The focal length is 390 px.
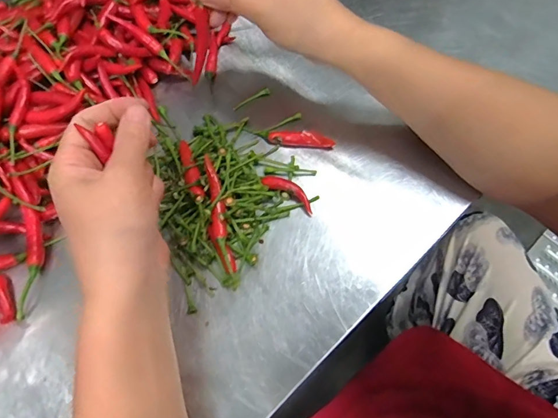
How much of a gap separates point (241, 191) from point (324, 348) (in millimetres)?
141

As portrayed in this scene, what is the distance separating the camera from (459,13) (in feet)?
1.368

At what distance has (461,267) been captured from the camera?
1.968ft

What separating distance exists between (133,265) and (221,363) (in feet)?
0.364

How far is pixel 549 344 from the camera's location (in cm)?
51.1

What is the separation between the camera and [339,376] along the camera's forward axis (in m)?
1.023

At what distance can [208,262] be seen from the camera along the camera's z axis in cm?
31.9

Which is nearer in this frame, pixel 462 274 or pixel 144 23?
pixel 144 23

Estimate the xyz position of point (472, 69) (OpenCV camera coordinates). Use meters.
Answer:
(0.150, -0.109, 0.294)

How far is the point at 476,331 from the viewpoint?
0.547 metres

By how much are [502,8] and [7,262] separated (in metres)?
0.541

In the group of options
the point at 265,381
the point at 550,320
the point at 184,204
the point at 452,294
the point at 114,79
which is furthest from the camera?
the point at 452,294

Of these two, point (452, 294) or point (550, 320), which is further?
point (452, 294)

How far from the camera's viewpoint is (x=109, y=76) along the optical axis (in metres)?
0.369

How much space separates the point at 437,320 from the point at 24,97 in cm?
59.6

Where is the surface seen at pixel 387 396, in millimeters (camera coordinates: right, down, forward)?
(161, 278, 585)

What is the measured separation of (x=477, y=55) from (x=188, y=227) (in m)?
0.336

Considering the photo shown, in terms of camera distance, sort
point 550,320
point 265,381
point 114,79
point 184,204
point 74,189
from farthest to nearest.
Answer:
point 550,320 > point 114,79 > point 184,204 > point 265,381 > point 74,189

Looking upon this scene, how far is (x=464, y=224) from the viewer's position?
63.1 centimetres

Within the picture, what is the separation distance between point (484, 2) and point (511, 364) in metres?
0.450

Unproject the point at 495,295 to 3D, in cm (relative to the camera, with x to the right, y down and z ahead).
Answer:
(31.1, 12.5, 55.7)

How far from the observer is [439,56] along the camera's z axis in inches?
11.53

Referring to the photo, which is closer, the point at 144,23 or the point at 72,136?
the point at 72,136
